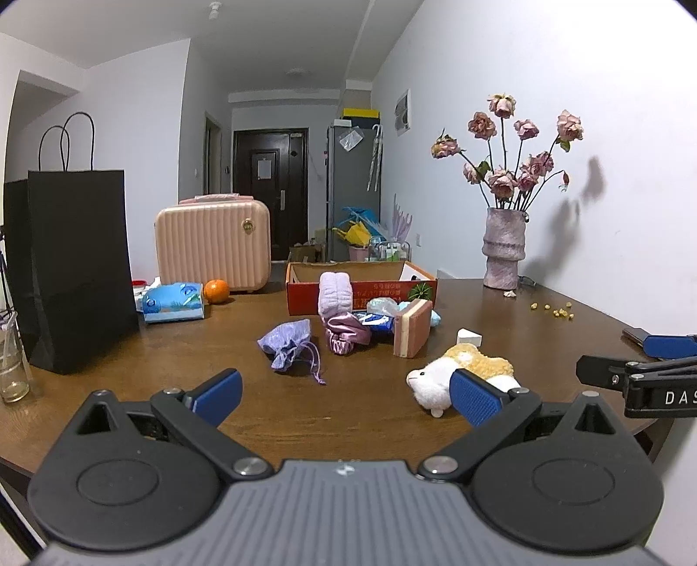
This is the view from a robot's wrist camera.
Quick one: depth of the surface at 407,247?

It's 240.5 cm away.

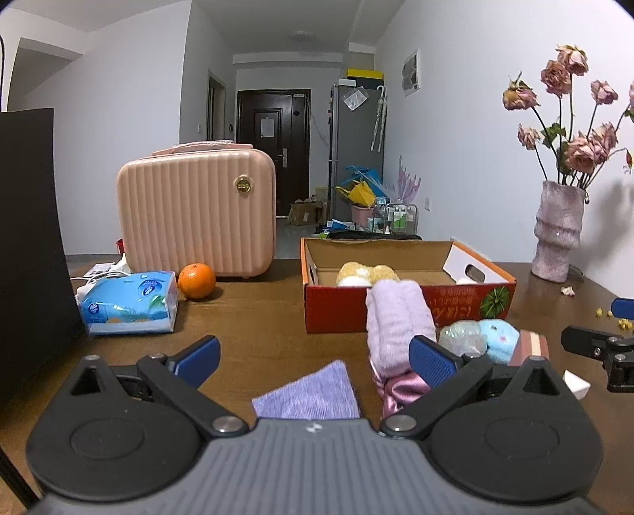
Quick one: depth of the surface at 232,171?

It's 46.4 cm away.

